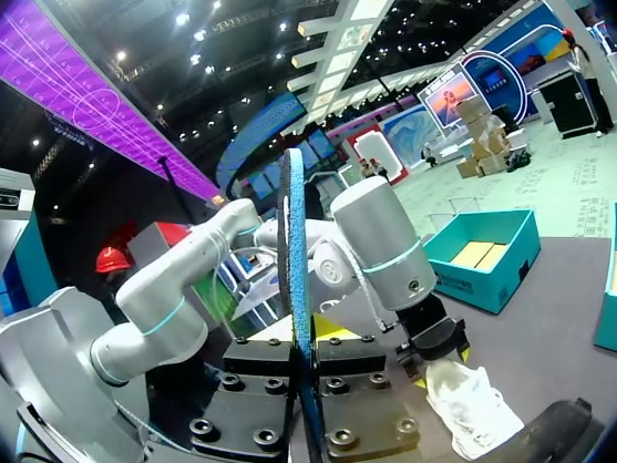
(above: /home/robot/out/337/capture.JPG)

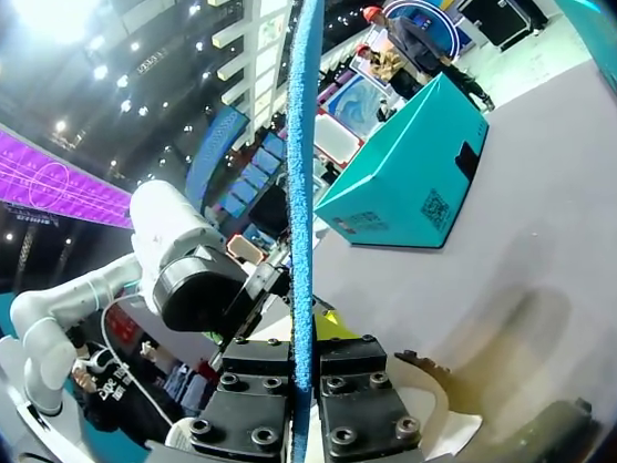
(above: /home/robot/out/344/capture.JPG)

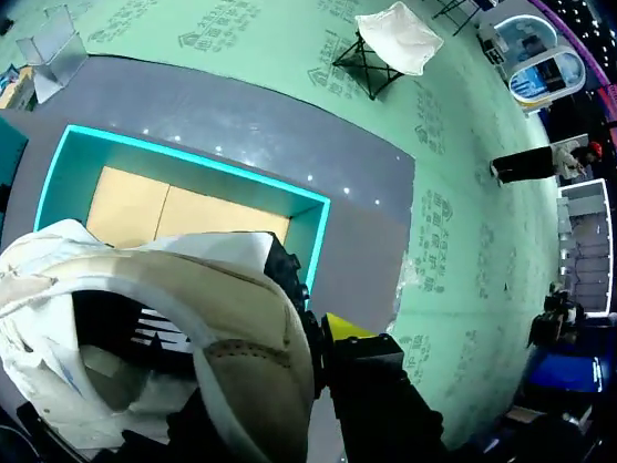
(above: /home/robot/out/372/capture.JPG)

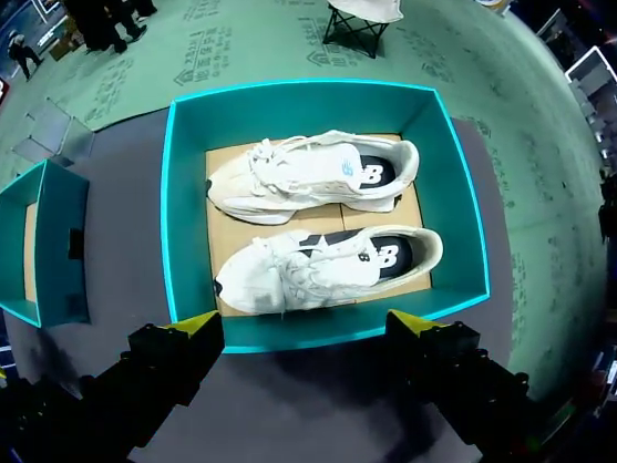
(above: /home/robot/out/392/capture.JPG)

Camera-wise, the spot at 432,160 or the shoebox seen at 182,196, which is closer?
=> The shoebox seen at 182,196
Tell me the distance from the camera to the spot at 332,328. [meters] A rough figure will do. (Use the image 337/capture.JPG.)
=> 0.9 metres
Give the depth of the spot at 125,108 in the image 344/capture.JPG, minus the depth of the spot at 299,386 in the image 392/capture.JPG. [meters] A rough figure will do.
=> 3.7 metres
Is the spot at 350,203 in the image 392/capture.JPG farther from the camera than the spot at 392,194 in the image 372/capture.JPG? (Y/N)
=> N
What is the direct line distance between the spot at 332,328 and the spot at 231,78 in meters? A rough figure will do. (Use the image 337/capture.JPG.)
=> 7.4 metres
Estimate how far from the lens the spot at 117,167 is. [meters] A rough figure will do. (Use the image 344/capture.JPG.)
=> 5.0 metres
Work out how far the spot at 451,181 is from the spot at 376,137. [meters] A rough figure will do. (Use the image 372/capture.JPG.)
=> 0.9 metres
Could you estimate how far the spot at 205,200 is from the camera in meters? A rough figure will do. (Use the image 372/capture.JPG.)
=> 0.3 metres
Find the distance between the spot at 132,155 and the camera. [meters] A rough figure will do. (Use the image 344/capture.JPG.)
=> 5.3 metres
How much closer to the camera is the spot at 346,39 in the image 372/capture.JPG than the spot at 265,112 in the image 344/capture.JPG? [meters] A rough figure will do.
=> 6.3 metres
